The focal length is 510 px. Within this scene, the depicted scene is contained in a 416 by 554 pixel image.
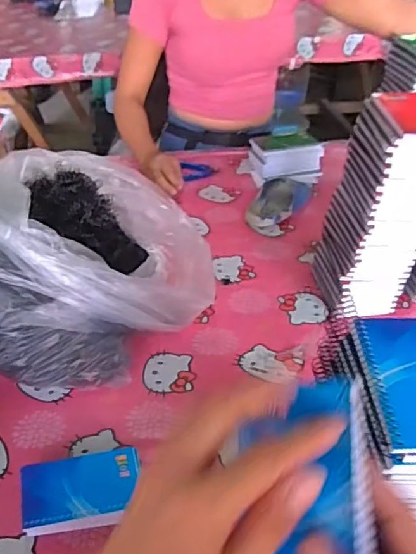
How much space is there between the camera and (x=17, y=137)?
2.501m

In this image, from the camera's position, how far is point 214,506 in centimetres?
20.5

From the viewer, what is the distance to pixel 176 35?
1.279 meters

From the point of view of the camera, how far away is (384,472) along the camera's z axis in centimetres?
33.3

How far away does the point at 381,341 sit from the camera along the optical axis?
40.6cm

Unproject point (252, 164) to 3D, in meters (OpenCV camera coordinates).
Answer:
(0.094, -0.239, 1.274)

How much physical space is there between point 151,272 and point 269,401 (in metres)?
0.552

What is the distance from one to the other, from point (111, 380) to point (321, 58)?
6.406 ft

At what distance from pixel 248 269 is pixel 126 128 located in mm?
588

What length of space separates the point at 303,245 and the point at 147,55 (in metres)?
0.625

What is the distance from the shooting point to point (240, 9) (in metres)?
1.240

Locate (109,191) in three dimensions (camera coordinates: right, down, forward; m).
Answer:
(-0.159, -0.124, 0.832)

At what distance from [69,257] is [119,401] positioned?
0.662ft

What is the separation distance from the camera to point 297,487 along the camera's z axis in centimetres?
21.9

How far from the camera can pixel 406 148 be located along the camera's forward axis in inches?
25.58

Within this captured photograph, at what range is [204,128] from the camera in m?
1.354

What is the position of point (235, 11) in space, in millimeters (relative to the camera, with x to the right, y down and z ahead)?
(46, -537, 1238)

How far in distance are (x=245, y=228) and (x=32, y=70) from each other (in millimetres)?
1493
